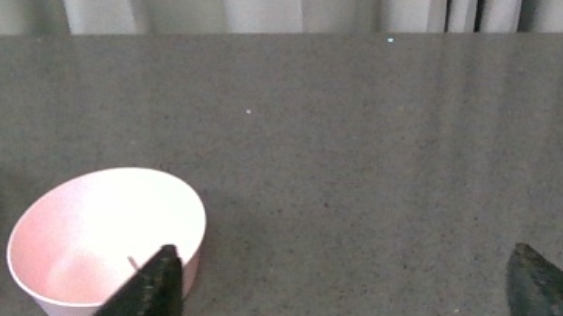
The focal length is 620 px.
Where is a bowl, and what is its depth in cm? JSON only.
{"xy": [78, 243], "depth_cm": 42.4}
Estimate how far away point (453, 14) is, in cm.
70.5
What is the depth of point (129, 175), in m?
0.435
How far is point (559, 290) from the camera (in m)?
0.086
